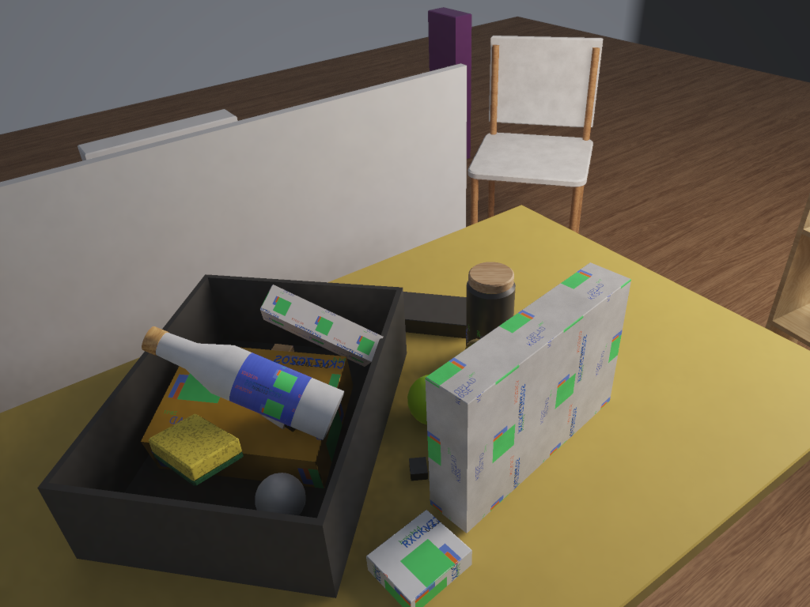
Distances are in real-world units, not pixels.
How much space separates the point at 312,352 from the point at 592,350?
1.402 ft

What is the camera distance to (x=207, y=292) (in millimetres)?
989

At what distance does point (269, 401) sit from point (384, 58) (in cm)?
522.9

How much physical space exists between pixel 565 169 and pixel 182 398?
1966 mm

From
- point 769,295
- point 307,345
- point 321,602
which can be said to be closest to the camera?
point 321,602

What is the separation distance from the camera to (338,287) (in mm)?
951

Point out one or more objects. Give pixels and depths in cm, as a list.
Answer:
- jar (488, 299): 88.7 cm

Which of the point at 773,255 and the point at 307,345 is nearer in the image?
the point at 307,345

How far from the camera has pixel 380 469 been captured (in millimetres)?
827

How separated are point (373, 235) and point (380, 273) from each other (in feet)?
0.900

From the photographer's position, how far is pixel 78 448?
0.722m

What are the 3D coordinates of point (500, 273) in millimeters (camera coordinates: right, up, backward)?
(129, 41, -900)

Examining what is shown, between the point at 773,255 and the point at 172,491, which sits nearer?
the point at 172,491

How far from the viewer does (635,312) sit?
3.492 feet

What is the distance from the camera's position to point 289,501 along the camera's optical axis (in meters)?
0.734

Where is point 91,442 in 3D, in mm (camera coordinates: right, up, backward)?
(-349, -155, -742)

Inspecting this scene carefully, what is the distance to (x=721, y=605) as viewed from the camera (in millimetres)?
1563

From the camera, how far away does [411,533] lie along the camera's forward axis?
2.353ft
